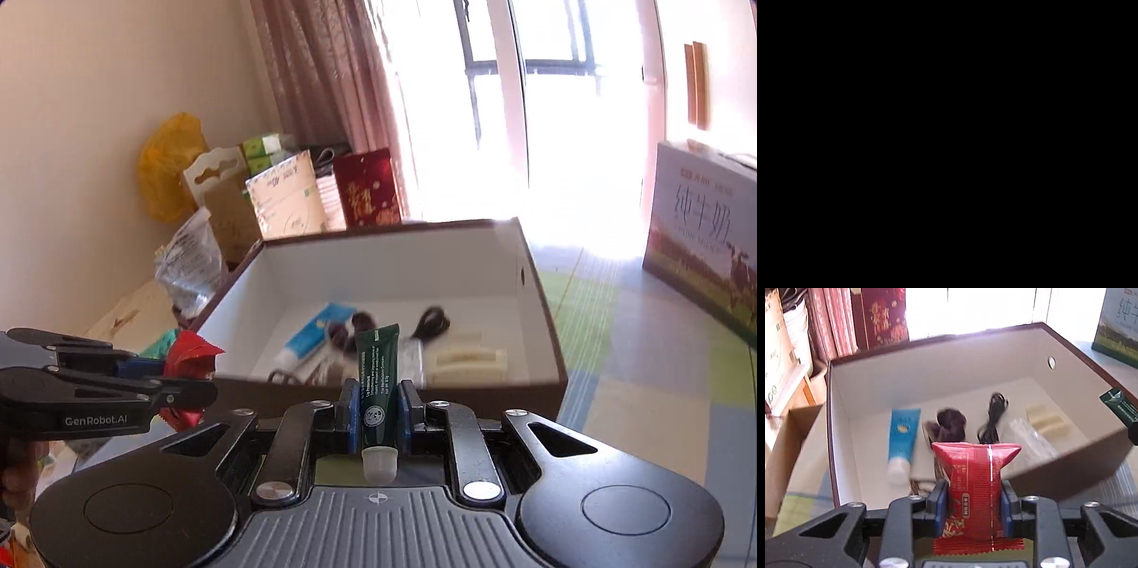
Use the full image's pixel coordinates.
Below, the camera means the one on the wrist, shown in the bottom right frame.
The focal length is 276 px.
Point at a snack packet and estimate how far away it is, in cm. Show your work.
Position in the image: (976, 494)
Endpoints: (977, 443), (978, 552)
Size in pixels = √((978 − 977)² + (552 − 443)²) = 109 px
Physical size ≈ 5.4 cm
Depth = focal length × physical size / size in pixels = 276 × 5.4 / 109 = 13.7 cm
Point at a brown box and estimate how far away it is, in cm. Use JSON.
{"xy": [1076, 460], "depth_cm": 24.8}
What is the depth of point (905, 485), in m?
0.333
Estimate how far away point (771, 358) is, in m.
0.903
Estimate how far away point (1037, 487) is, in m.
0.251
